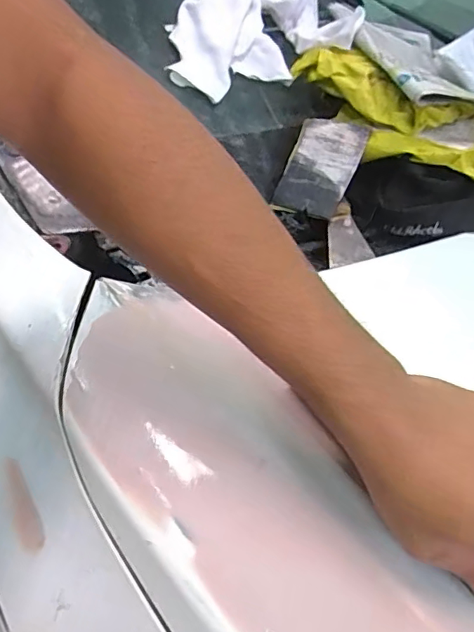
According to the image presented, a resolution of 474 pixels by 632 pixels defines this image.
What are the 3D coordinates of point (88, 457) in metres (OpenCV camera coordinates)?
(-0.099, 0.094, 0.349)

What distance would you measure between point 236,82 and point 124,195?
0.413 meters

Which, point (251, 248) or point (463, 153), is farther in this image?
point (463, 153)

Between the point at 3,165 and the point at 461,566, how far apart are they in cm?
48.8

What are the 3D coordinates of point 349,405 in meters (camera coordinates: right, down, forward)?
(0.057, 0.045, 0.272)

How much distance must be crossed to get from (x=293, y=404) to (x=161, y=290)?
14.0 cm

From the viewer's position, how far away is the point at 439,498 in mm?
274

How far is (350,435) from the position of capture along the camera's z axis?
10.99 inches

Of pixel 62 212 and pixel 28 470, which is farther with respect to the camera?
pixel 62 212

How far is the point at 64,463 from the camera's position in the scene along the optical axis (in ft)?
1.203

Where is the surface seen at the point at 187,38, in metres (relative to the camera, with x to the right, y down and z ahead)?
(-0.057, -0.317, 0.583)

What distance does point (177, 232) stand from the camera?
24.8cm

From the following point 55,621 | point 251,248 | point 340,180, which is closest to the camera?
point 251,248

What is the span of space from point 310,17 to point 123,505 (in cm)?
59.1

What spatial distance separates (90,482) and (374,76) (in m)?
0.488

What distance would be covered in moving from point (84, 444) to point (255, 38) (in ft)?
1.633

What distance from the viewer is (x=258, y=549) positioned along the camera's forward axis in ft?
1.070

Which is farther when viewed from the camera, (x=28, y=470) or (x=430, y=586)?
(x=28, y=470)

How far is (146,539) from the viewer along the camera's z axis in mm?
327

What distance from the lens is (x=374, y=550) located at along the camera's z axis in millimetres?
333

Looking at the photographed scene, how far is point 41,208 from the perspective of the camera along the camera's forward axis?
488mm

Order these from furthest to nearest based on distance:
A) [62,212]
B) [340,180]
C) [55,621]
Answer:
1. [340,180]
2. [62,212]
3. [55,621]

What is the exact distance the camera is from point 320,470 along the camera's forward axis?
358mm
